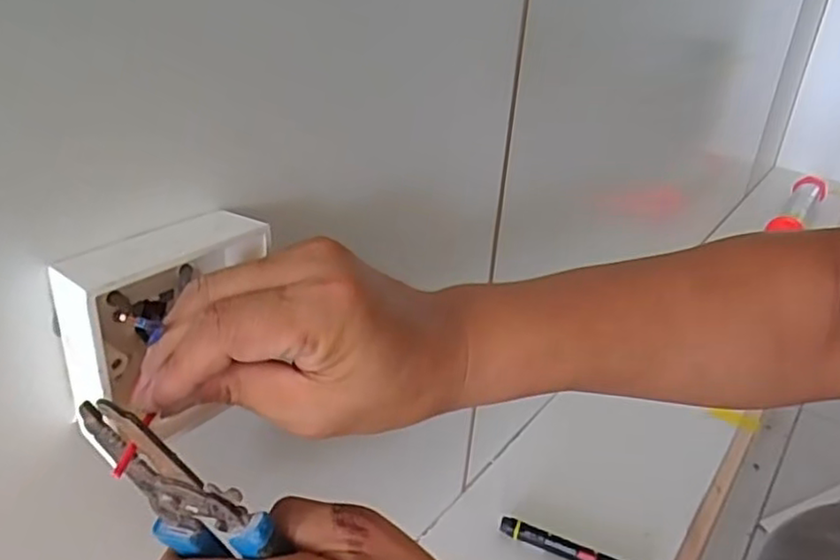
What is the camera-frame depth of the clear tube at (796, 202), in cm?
129.6
